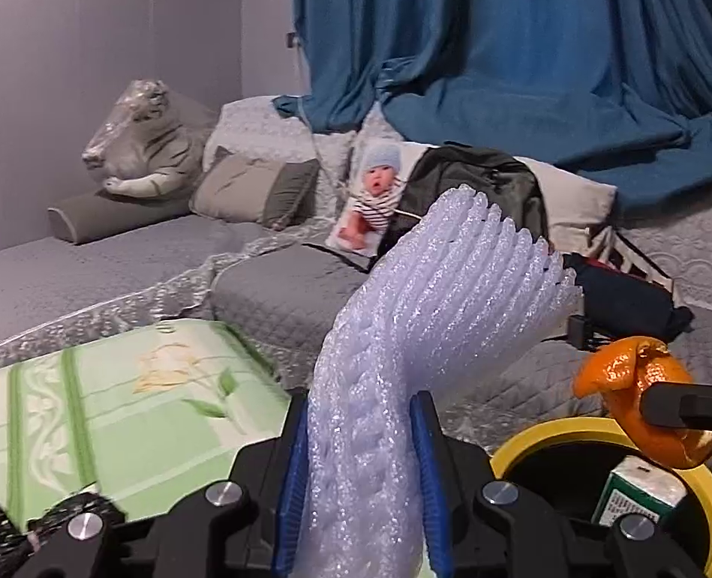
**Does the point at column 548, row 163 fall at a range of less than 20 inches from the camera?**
no

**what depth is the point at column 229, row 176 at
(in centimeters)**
approx. 179.8 centimeters

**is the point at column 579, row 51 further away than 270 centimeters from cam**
no

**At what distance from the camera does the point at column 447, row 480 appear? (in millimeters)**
approx. 82 millimeters

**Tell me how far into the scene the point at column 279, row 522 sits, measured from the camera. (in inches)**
approx. 2.9 inches

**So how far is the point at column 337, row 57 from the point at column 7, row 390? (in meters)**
approx. 1.748 meters

